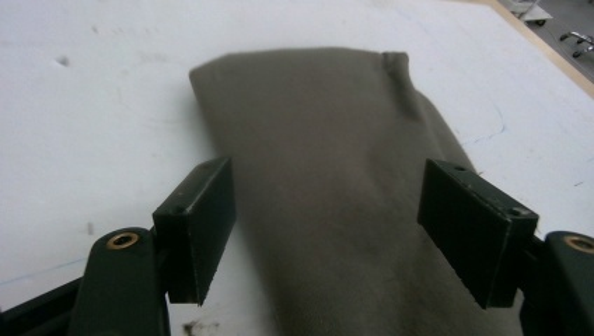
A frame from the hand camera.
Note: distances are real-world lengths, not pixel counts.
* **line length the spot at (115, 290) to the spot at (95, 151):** 114 mm
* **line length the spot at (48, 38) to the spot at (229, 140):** 121 mm
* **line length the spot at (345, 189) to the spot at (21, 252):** 137 mm
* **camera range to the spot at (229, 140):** 157 mm
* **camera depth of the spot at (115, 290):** 52 mm
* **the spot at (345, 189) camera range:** 158 mm
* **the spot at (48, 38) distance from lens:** 170 mm
